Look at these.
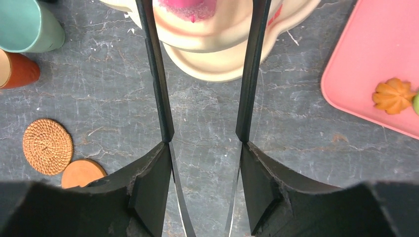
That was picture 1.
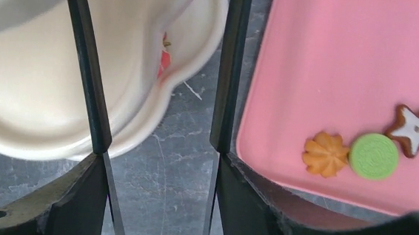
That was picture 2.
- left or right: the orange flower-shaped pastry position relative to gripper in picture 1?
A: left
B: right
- B: right
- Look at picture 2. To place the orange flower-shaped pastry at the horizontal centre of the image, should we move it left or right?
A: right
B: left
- B: left
